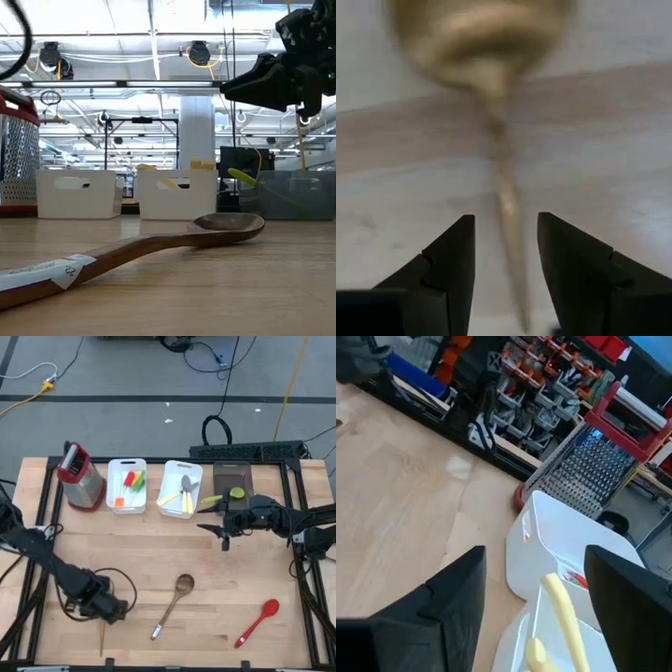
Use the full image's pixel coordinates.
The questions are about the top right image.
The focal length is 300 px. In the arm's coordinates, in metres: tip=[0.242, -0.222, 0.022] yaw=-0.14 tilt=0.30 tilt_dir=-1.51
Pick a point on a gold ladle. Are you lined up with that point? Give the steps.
Gold ladle: at (475, 42)
Going straight down, the gripper lands at: (493, 165)
Offset right in the image ≈ -0.009 m
Offset up in the image ≈ 0.054 m
Image right, in the arm's axes = (cos(yaw), sin(yaw)) = (cos(-0.14), sin(-0.14)) = (0.990, -0.140)
Image up, in the arm's axes = (-sin(yaw), cos(yaw)) = (0.140, 0.990)
Move = offset right × image right + offset up × image up = -0.009 × (0.990, -0.140) + 0.054 × (0.140, 0.990) = (-0.001, 0.055) m
Goal = tip + move = (0.242, -0.222) + (-0.001, 0.055) = (0.241, -0.167) m
Length of the move = √((-0.001)² + 0.055²) = 0.055 m
Lined up (within 0.02 m)? 0.055 ≥ 0.02, so no
